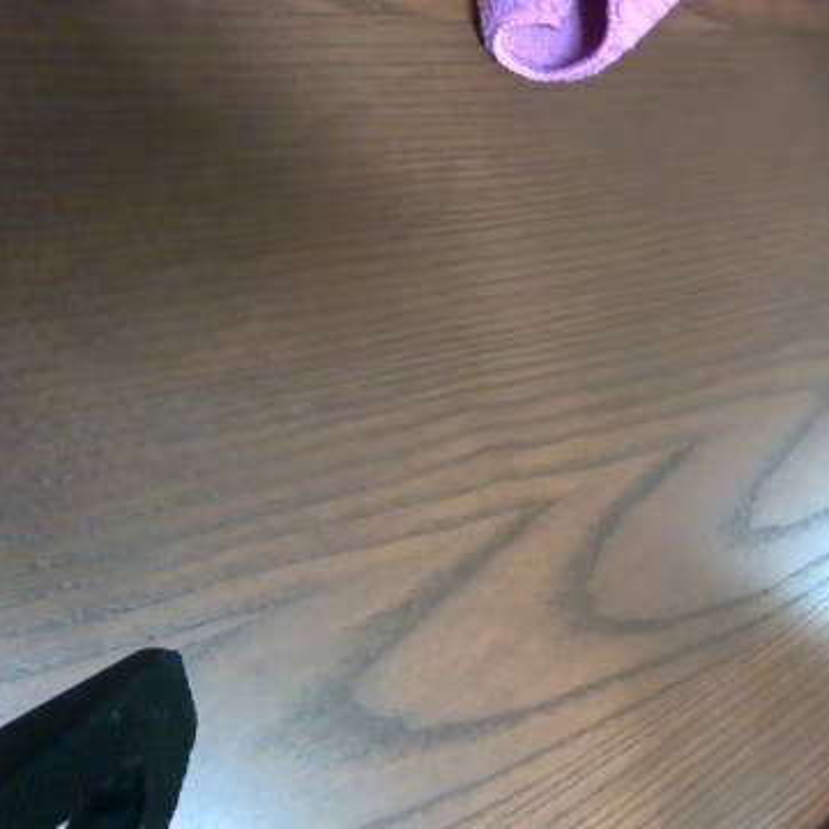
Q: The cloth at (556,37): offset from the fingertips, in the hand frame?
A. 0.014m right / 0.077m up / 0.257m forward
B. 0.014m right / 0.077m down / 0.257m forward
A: A
